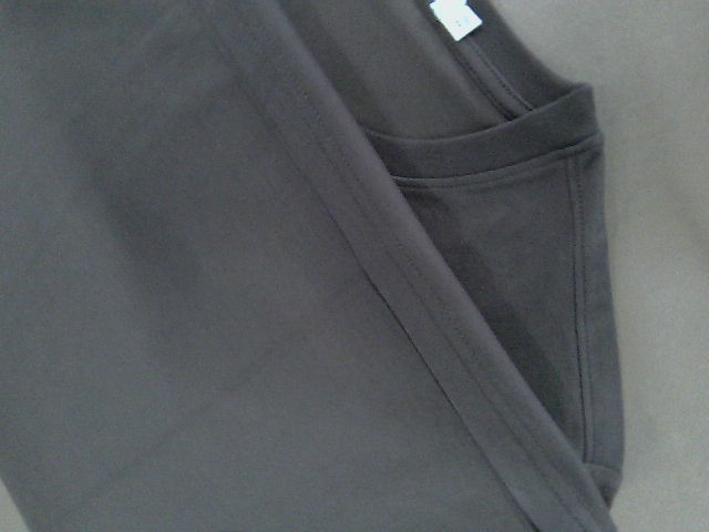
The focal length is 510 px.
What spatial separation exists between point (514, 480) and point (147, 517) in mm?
212

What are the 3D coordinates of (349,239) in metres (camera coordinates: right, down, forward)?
(-0.003, -0.011, 0.232)

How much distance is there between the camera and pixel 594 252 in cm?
20.5

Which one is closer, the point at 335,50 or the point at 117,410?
the point at 335,50

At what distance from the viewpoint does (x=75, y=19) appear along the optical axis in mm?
258

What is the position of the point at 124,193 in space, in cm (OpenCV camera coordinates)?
(-12.3, -3.8, 27.2)

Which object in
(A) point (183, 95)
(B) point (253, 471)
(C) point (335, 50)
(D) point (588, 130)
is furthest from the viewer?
(B) point (253, 471)

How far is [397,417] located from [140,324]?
14.9cm

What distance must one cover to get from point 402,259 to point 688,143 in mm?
118

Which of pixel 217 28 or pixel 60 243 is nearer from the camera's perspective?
pixel 217 28

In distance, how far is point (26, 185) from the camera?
0.950ft

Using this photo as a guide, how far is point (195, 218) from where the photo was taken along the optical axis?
26.0cm

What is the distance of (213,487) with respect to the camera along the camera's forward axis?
11.10 inches

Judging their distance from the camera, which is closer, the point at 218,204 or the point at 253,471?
the point at 218,204

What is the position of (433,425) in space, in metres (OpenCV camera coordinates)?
(0.036, 0.073, 0.234)

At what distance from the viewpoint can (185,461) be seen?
28.5 centimetres

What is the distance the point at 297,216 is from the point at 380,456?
4.78 inches

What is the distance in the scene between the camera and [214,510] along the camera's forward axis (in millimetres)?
283

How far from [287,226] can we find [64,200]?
0.450 feet

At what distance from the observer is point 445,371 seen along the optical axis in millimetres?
224

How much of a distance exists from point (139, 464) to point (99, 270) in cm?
11.4

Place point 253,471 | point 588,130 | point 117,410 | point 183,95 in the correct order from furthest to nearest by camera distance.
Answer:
1. point 117,410
2. point 253,471
3. point 183,95
4. point 588,130

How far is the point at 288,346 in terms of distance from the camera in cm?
25.2
